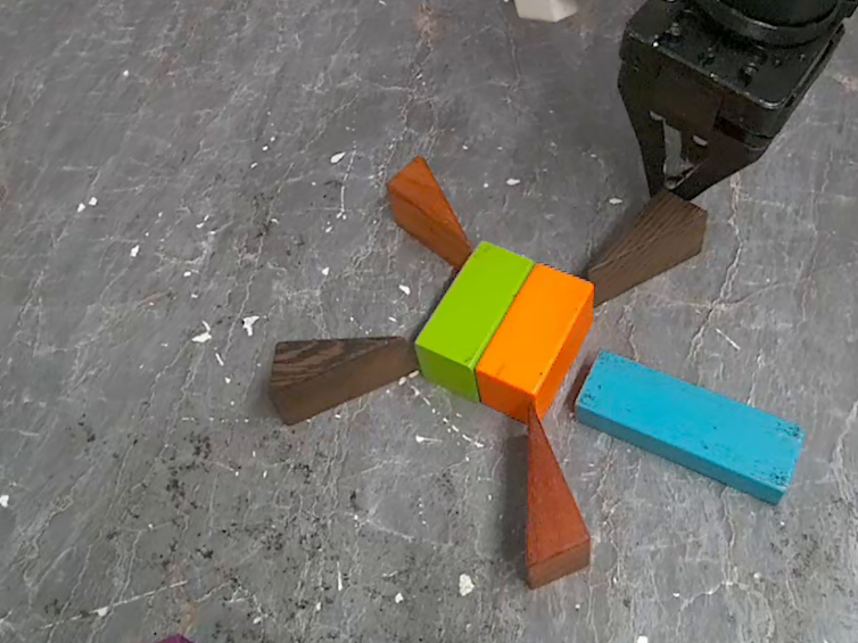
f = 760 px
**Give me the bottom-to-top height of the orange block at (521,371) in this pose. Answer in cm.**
2.8 cm

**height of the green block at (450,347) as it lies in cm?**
2.9 cm

